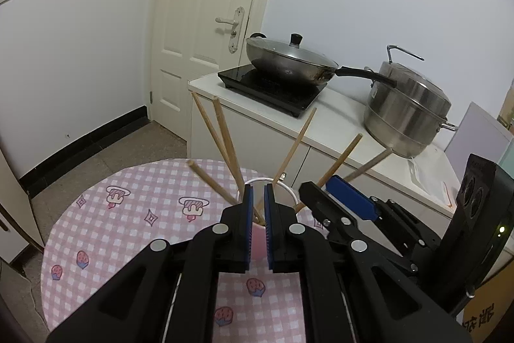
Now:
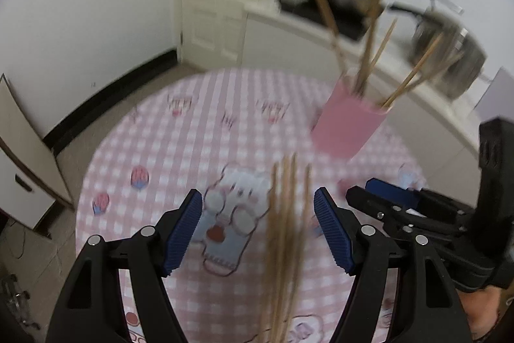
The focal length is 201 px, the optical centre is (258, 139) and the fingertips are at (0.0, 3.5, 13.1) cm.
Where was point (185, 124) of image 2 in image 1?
[117, 218]
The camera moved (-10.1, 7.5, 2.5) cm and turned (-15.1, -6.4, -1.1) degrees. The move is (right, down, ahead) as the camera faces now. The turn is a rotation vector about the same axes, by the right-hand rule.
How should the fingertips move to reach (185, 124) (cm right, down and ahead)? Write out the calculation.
Match in image 1: (117, 218)
Lens distortion: too large to triangulate
Estimated depth ~ 28.1 cm
Right of the camera ~ -10.7 cm
Down from the camera ~ -2.2 cm
From the fingertips = (right, down, depth) - fingertips = (-10.7, -2.2, 28.1) - (0.0, 3.5, 13.1) = (-10.7, -5.7, 15.0) cm
Is that point where the fingertips would close? no
